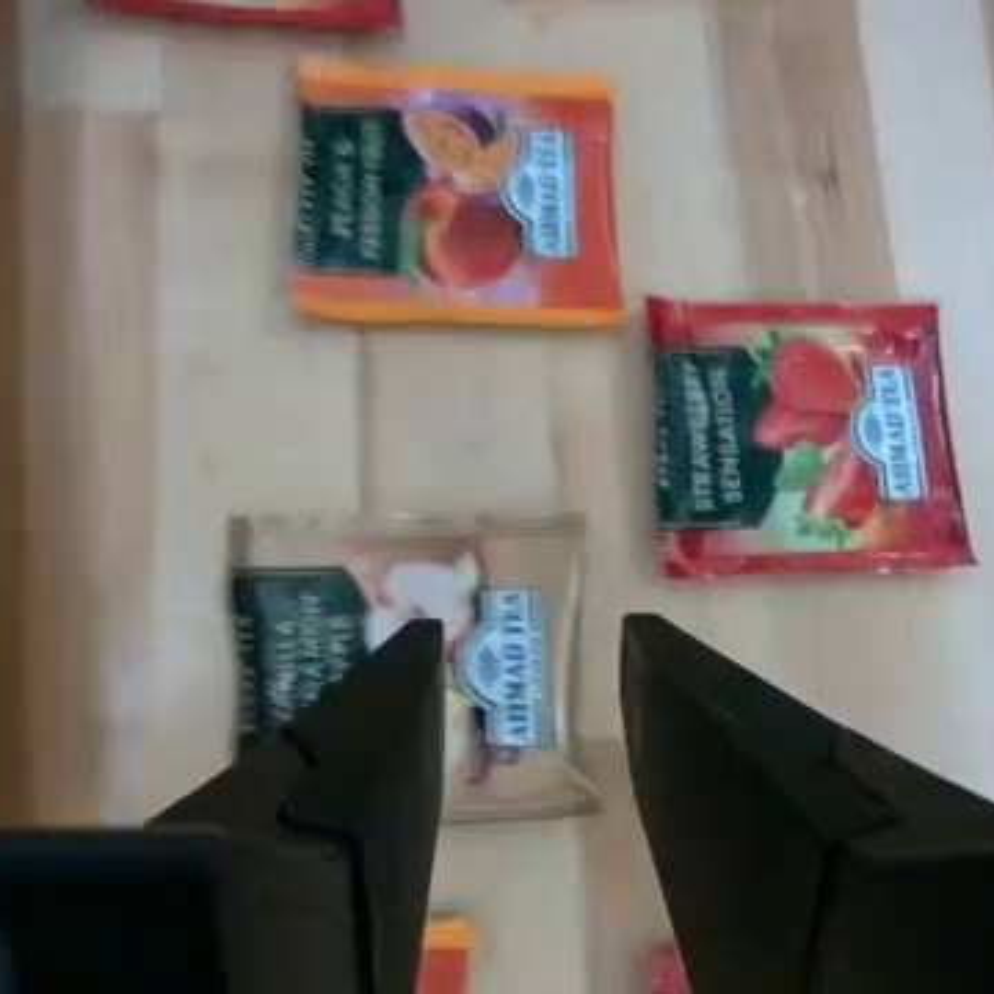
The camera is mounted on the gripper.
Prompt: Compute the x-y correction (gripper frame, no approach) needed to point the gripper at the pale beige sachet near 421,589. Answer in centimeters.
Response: 1.8 left / 2.7 down

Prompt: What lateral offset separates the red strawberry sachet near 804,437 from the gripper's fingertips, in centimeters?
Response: 6.9 right

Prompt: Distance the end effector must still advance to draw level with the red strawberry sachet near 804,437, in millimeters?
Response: 102

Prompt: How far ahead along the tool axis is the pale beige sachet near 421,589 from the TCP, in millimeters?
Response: 77

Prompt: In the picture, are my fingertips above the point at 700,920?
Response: yes

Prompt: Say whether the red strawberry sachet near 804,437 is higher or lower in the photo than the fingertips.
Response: higher

